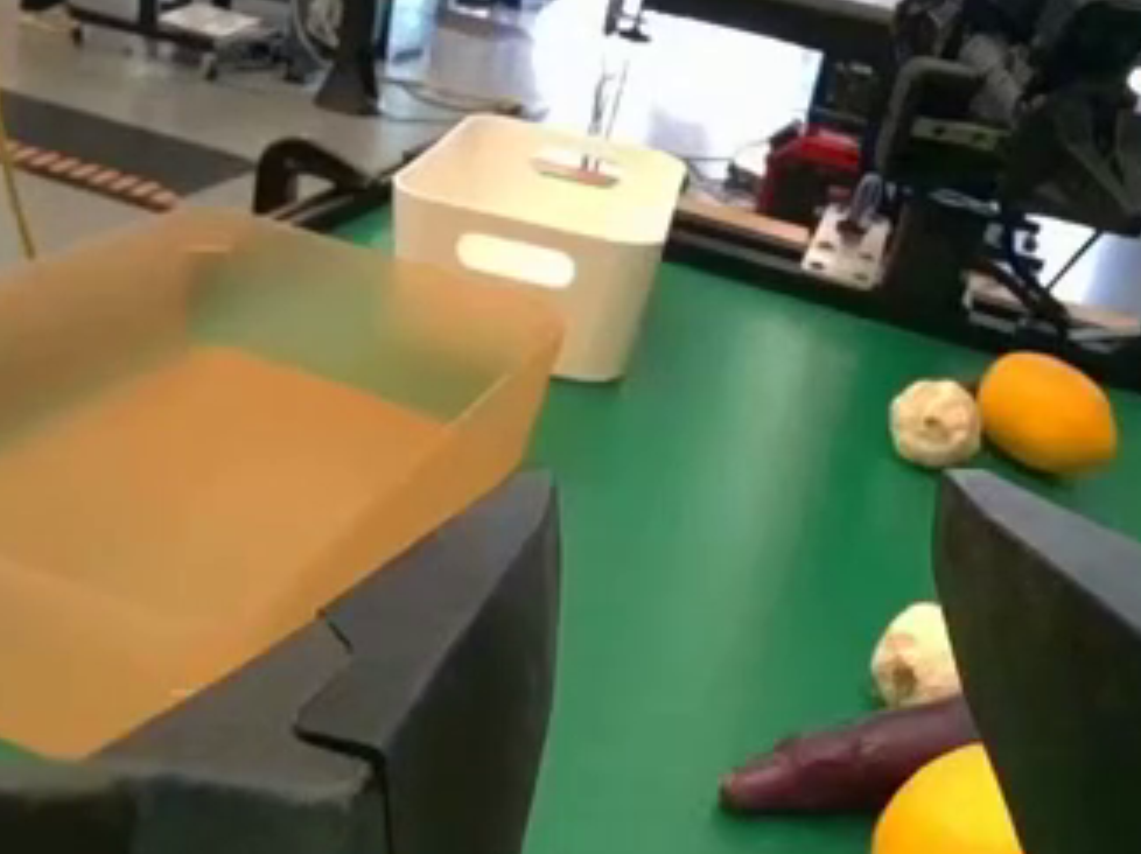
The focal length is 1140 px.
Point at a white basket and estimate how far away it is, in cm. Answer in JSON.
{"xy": [505, 180], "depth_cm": 72.7}
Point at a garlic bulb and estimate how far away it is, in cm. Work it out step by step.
Position in the image: (932, 407)
Endpoints: (890, 425), (978, 425)
Apparent size = 978 - 890 = 88 px
Real size ≈ 4.3 cm
Depth = focal length × real size / apparent size = 1140 × 4.3 / 88 = 55.7 cm
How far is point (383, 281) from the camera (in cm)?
51.0
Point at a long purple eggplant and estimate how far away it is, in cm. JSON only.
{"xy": [831, 771], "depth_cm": 33.2}
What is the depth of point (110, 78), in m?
4.242
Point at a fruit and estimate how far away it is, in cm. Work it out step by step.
Position in the image: (1048, 421)
Endpoints: (982, 382), (1113, 448)
Apparent size = √((1113 - 982)² + (448 - 382)²) = 147 px
Real size ≈ 7.3 cm
Depth = focal length × real size / apparent size = 1140 × 7.3 / 147 = 56.6 cm
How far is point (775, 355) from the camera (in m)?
0.669
